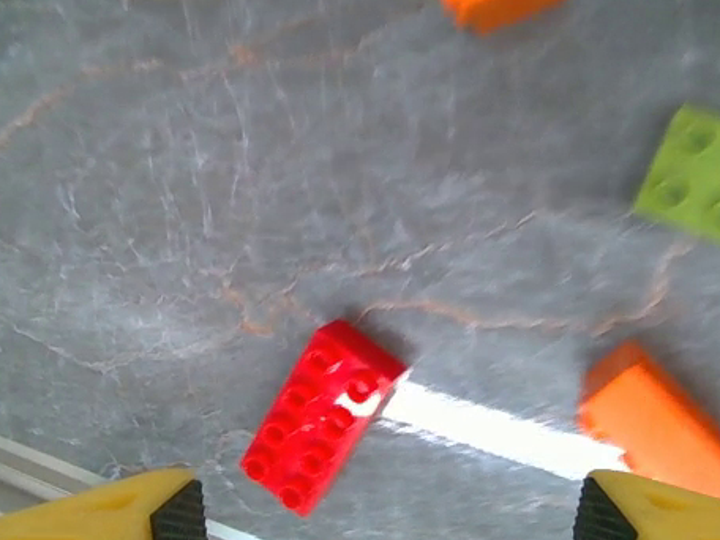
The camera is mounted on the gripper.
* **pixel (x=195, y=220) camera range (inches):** 9.6
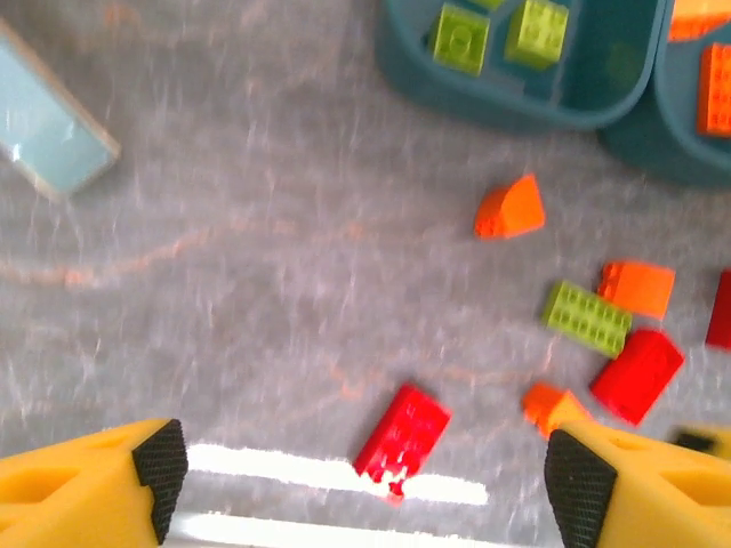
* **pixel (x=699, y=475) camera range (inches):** 2.7
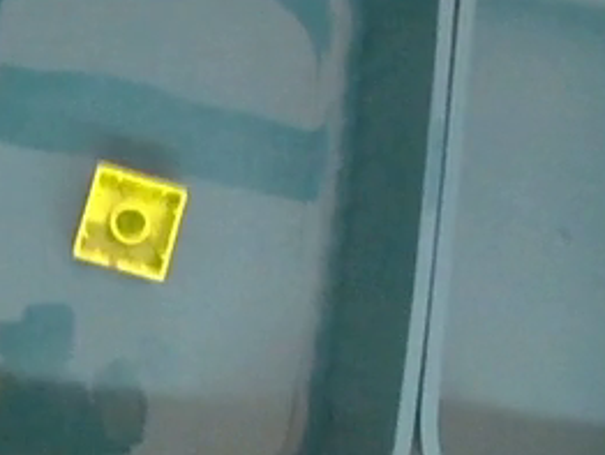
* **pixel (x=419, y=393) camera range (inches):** 11.4
